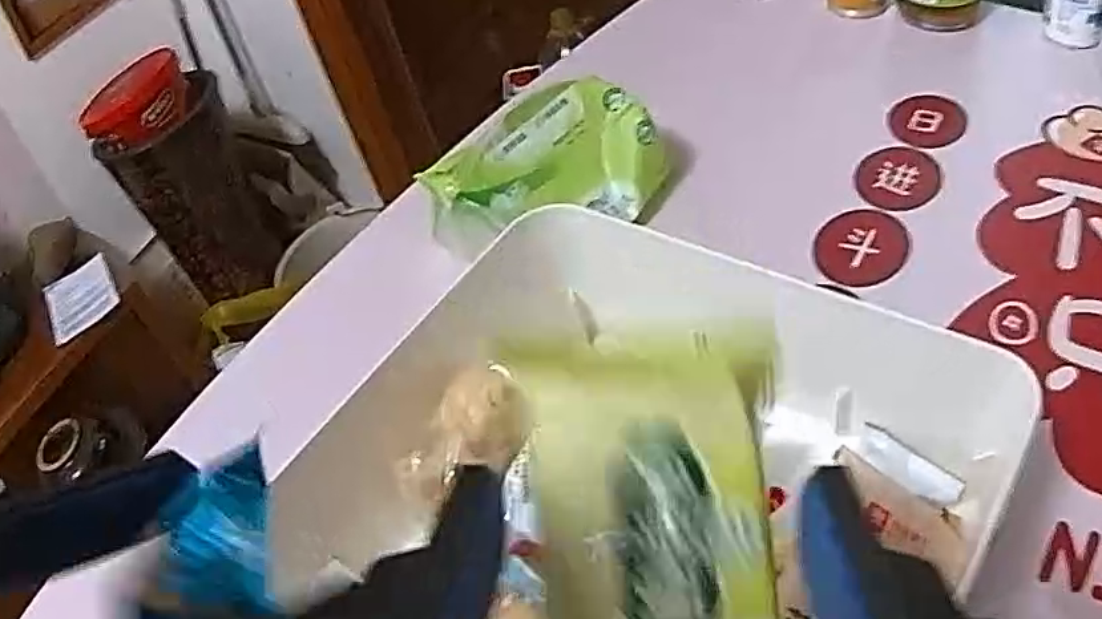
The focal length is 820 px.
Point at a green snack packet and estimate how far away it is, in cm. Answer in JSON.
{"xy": [577, 142], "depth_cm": 48.6}
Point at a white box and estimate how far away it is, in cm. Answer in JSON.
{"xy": [961, 400], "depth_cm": 30.5}
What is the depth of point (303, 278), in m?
1.41
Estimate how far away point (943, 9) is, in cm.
59.3
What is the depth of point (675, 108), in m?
0.58
